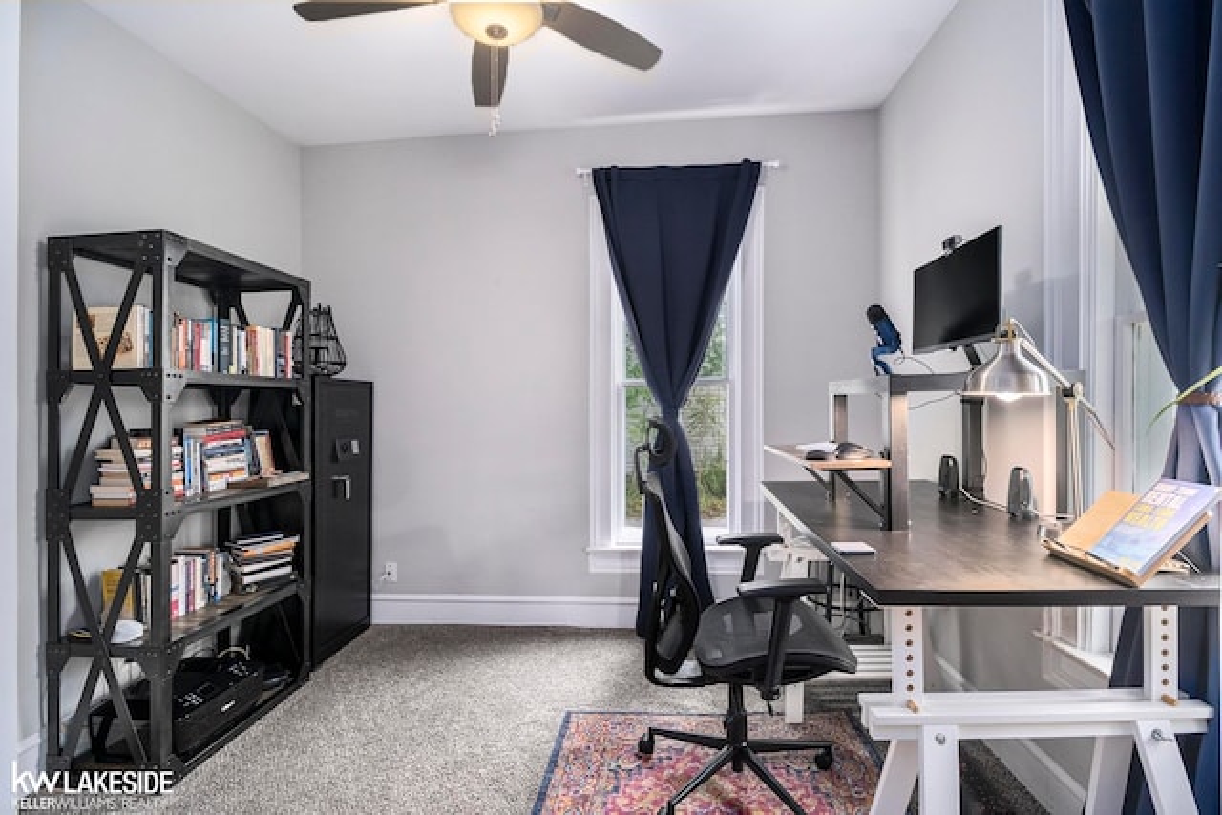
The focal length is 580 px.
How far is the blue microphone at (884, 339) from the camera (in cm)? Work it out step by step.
Opposite edges: (881, 305), (889, 375)
Real size across the line of sight ≈ 29.0 cm
Size in the image = √((889 - 881)² + (375 - 305)²) = 70 px
Distance from the camera = focal length × real size / size in the image = 580 × 29.0 / 70 = 240.3 cm
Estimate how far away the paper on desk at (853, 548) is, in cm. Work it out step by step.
Opposite edges: (833, 549), (875, 549)
Real size across the line of sight ≈ 9.7 cm
Size in the image = 875 - 833 = 42 px
Distance from the camera = focal length × real size / size in the image = 580 × 9.7 / 42 = 134.0 cm
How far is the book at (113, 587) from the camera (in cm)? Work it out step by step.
Opposite edges: (117, 568), (120, 619)
Real size across the line of sight ≈ 18.9 cm
Size in the image = √((120 - 117)² + (619 - 568)²) = 51 px
Distance from the camera = focal length × real size / size in the image = 580 × 18.9 / 51 = 214.9 cm
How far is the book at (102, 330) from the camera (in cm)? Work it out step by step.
Opposite edges: (71, 336), (150, 336)
Real size across the line of sight ≈ 27.3 cm
Size in the image = 150 - 71 = 79 px
Distance from the camera = focal length × real size / size in the image = 580 × 27.3 / 79 = 200.4 cm
